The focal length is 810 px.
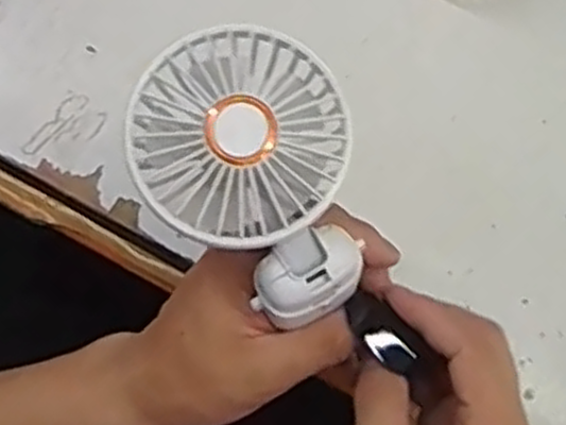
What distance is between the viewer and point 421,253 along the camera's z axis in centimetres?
46.9

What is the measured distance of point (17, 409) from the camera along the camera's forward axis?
39.4 centimetres

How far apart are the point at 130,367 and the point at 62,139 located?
0.570ft

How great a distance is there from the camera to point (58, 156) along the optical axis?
49.3 centimetres

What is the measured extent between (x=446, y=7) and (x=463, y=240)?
0.153 m

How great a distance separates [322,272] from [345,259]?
0.037ft

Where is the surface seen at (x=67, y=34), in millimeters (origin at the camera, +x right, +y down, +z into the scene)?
(-135, -112, 515)

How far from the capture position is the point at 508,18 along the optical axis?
1.655 feet

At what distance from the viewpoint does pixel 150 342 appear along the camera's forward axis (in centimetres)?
37.7

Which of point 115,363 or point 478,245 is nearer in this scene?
point 115,363

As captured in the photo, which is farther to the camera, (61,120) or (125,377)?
(61,120)

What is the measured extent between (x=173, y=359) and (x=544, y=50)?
0.994 ft

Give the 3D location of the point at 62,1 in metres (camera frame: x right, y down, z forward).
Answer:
(-0.141, -0.136, 0.524)

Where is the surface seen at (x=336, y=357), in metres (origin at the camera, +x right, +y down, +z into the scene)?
(0.024, 0.063, 0.357)

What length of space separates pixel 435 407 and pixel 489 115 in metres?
0.201

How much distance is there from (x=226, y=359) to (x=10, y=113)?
0.242 meters

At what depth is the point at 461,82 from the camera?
1.637ft

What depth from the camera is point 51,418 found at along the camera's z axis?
389mm

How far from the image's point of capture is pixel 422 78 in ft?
1.645

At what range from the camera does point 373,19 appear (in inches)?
20.10
